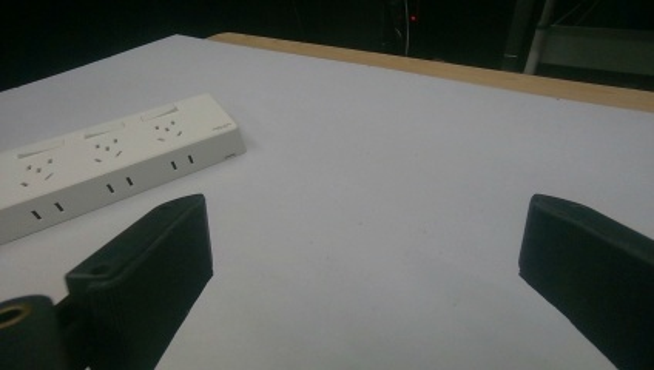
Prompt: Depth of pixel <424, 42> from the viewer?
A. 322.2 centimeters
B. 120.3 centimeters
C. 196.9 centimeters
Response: C. 196.9 centimeters

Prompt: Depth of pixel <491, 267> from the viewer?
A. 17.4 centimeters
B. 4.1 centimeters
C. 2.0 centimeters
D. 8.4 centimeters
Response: A. 17.4 centimeters

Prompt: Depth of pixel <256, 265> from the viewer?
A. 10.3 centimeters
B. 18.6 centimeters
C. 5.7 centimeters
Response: B. 18.6 centimeters

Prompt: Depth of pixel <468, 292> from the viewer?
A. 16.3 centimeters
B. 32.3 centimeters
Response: A. 16.3 centimeters

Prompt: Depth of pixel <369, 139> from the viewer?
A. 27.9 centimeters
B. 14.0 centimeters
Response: A. 27.9 centimeters

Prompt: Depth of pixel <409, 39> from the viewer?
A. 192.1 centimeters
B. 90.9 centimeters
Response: A. 192.1 centimeters

